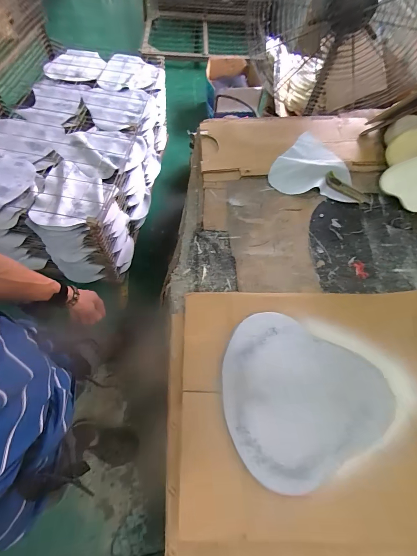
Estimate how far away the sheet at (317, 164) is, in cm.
91.2
